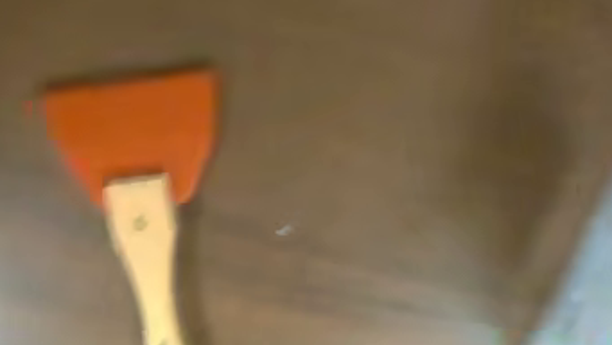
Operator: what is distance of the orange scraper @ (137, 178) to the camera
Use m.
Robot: 0.313 meters
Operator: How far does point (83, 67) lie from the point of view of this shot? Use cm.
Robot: 31.3 centimeters
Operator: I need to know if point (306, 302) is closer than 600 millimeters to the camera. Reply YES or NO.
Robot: YES
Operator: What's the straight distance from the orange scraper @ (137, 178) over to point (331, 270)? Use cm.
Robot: 12.2 centimeters
